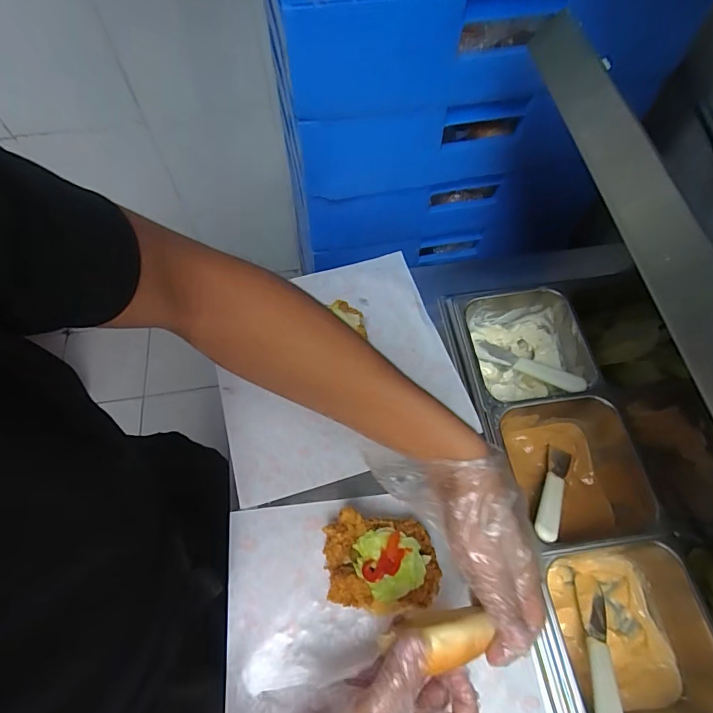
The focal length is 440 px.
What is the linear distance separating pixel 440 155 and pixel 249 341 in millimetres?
437

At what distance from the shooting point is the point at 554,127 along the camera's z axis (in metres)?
0.586

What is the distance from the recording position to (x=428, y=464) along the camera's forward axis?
12.16 inches

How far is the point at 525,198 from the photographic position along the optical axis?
684 millimetres

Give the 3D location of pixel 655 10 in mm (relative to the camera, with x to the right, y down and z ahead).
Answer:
(336, -389, 498)

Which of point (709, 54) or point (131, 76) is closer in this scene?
point (709, 54)

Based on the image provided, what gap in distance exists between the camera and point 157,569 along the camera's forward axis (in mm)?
344

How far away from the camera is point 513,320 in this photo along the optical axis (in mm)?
666

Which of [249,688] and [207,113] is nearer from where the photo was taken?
[249,688]

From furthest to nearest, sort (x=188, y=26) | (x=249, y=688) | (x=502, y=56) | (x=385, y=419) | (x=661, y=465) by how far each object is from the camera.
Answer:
1. (x=188, y=26)
2. (x=661, y=465)
3. (x=502, y=56)
4. (x=249, y=688)
5. (x=385, y=419)

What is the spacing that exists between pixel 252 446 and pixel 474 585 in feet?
1.068

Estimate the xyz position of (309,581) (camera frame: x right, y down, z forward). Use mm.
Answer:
(-51, 244, 479)

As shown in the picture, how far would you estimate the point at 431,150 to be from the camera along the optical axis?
0.597 m

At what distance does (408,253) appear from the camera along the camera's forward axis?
0.773m

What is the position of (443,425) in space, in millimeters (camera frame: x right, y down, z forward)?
(62, 49, 315)

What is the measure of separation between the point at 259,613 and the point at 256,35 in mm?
946

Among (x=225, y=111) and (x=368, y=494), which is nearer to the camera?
(x=368, y=494)

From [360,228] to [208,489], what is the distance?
0.442 meters

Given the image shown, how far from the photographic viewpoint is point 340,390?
312 millimetres

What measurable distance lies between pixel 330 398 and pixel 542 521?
0.309m

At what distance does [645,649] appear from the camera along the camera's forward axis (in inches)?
19.07

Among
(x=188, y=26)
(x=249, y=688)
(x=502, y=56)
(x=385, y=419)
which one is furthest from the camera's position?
(x=188, y=26)

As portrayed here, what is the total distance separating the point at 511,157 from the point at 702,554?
56.1 cm
